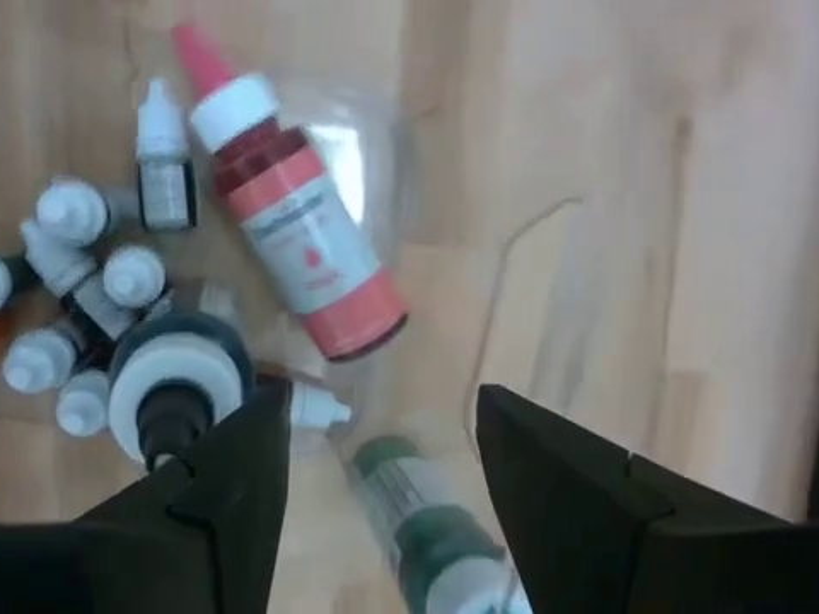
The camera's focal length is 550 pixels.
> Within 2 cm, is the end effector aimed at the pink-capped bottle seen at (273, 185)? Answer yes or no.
No
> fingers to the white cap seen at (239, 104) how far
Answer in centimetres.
10.7 cm
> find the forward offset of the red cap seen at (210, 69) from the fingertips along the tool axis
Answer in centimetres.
9.2 cm
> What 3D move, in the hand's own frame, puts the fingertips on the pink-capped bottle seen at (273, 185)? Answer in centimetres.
Left by 2.8 cm; up by 3.2 cm; forward by 7.7 cm
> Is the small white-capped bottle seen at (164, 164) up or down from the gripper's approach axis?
Up
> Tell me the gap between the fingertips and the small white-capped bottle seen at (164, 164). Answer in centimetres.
11.5 cm
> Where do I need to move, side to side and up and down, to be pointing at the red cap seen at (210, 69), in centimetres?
Left by 4.8 cm; up by 6.6 cm
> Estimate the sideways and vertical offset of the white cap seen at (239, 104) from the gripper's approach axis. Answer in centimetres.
Left by 3.8 cm; up by 5.5 cm
